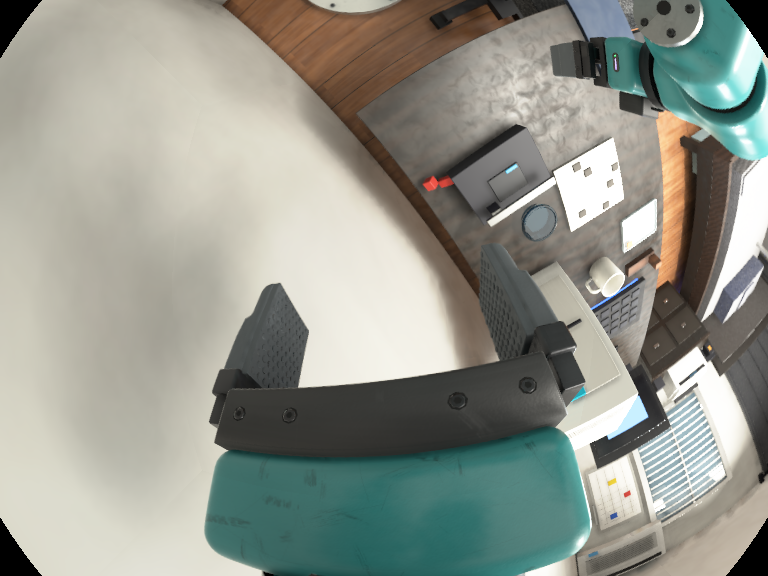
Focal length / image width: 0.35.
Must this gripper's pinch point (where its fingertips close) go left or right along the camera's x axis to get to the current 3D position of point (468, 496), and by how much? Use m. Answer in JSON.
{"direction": "right", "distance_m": 0.017}

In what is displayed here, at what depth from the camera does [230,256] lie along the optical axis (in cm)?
24.9

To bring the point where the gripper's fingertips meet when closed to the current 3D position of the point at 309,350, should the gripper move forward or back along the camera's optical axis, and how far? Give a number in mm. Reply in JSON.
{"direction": "forward", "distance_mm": 154}

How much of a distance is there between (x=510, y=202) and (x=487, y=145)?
0.136 m

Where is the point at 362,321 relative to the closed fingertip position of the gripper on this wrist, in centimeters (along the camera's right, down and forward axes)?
(-3.3, 4.9, 27.9)

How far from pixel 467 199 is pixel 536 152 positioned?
18.9 centimetres

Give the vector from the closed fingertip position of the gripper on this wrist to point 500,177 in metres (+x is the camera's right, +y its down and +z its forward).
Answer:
(0.240, -0.231, 0.358)

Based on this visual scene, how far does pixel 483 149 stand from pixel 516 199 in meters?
0.133

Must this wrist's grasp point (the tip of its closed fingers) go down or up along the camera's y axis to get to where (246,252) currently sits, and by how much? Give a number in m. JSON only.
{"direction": "up", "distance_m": 0.042}

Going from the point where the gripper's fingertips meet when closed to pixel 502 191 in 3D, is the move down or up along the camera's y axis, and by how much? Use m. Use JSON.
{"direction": "up", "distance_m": 0.207}

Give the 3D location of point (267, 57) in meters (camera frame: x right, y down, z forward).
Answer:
(-0.446, -0.882, 0.694)

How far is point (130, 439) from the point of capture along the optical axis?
0.096 m

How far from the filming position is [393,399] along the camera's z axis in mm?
62

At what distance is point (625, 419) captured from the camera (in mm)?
832

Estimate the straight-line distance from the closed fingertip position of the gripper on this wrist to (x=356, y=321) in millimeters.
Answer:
272

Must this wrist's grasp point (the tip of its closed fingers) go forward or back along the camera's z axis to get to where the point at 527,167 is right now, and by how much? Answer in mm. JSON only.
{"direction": "forward", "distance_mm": 344}

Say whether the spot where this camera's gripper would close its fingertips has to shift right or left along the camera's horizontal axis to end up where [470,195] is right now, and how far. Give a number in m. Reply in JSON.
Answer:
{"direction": "right", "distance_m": 0.182}

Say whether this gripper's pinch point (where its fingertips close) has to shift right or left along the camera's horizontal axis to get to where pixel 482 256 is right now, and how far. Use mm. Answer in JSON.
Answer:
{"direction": "right", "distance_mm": 43}

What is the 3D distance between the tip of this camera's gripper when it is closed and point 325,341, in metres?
0.207

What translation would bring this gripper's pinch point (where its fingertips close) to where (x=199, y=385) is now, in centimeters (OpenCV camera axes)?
(-14.0, 7.1, 3.1)
